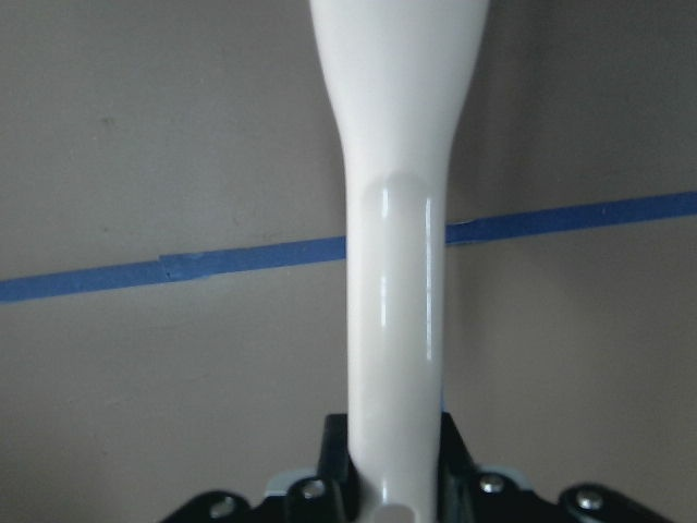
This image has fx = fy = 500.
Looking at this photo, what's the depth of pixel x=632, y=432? 23.8cm.
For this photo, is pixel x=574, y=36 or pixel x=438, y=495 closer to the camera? Pixel x=438, y=495.
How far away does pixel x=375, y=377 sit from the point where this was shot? 12.4cm.
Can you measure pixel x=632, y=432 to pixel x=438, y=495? 15.3cm.
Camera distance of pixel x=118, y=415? 22.2cm.
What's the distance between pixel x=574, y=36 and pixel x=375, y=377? 13.3cm.
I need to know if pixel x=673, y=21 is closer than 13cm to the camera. No.
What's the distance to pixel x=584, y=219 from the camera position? 19.5cm.
